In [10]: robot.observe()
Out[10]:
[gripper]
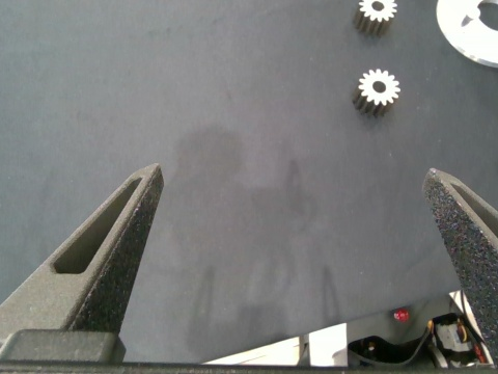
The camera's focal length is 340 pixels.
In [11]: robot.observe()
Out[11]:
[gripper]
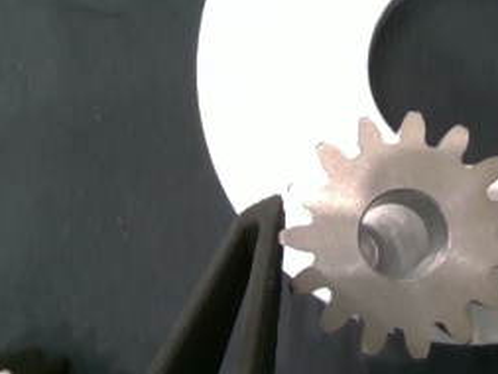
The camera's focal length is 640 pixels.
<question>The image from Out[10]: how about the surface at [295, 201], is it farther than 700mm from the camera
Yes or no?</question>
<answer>No</answer>
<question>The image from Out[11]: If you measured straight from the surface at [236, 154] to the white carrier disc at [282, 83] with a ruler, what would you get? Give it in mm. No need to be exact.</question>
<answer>21mm</answer>
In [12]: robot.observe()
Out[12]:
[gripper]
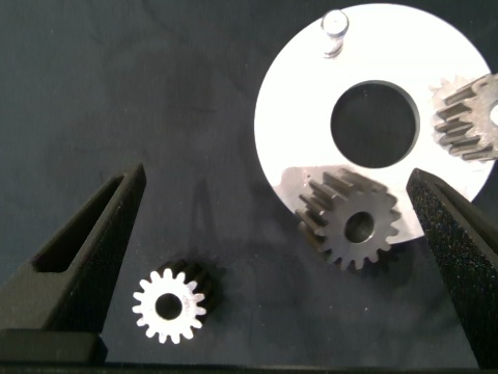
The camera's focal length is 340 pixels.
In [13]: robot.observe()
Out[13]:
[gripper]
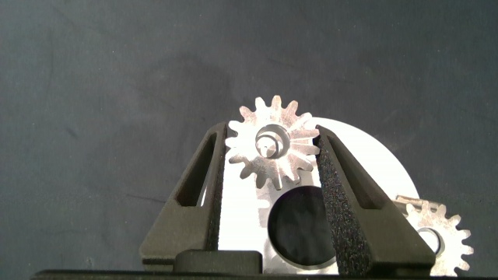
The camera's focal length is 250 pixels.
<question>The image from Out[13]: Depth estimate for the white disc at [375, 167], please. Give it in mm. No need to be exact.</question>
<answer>159mm</answer>
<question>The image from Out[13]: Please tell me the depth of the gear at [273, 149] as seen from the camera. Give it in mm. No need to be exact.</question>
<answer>113mm</answer>
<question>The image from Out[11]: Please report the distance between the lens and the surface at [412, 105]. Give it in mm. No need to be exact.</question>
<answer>164mm</answer>
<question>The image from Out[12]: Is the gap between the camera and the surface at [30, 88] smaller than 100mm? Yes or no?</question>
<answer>No</answer>
